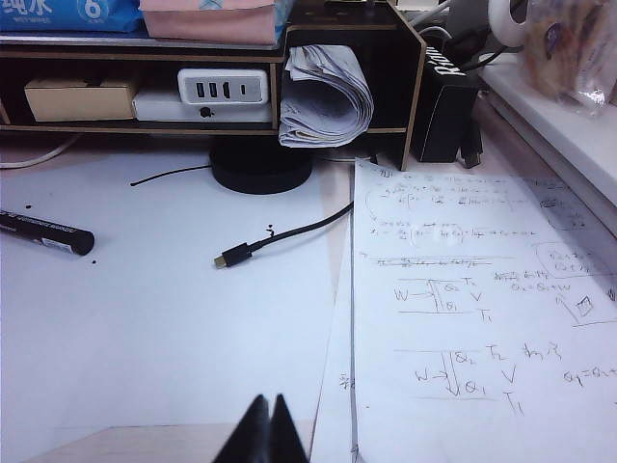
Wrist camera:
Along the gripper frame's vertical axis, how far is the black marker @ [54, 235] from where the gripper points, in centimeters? Down 8.7 cm
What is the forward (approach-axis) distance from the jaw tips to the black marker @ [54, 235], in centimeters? Approx. 20.1 cm
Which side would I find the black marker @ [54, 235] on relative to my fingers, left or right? Left
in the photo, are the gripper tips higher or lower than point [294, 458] Higher
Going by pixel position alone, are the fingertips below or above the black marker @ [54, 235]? Below
